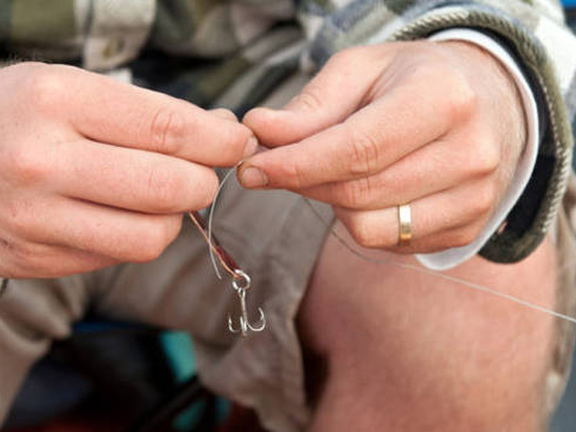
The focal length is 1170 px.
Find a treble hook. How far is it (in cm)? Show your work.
Location: (243, 308)
Edges: (239, 269), (247, 334)
Size in the image = sqrt((247 - 239)**2 + (334 - 269)**2) = 65 px
Real size ~ 3.2 cm
Depth = focal length * real size / size in the image = 1170 * 3.2 / 65 = 57.6 cm
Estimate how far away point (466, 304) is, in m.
0.589
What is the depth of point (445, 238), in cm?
53.5
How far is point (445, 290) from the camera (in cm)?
59.0
